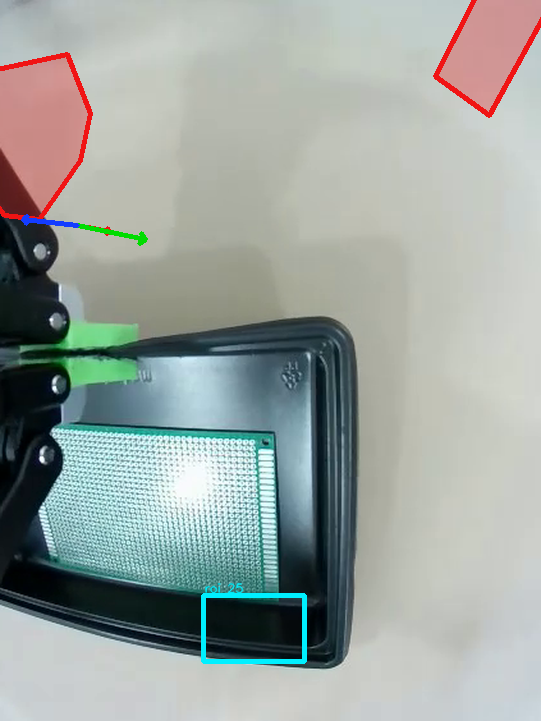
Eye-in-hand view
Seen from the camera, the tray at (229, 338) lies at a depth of 0.13 m.
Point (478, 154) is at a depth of 0.15 m.
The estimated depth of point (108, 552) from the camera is 0.18 m.
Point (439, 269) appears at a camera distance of 0.16 m.
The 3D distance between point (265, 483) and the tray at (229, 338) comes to 0.06 m.
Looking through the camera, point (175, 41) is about 0.16 m away.
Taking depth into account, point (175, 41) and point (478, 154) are 0.13 m apart.
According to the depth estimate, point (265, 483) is 0.16 m from the camera.
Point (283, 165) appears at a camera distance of 0.16 m.
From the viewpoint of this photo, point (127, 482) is 0.18 m away.
